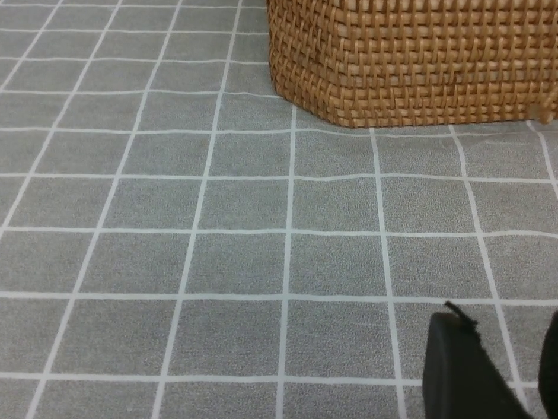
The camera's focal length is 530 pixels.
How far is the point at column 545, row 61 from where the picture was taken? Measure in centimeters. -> Its depth is about 29.8 centimeters.
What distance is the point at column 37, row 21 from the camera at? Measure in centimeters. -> Close to 42.9 centimeters.
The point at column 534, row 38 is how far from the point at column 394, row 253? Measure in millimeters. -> Somewhere around 145 millimeters.
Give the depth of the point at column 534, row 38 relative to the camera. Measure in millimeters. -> Close to 290 millimeters.
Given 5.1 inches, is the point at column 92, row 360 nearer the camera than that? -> no
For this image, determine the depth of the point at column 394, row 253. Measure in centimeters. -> It's about 25.6 centimeters away.
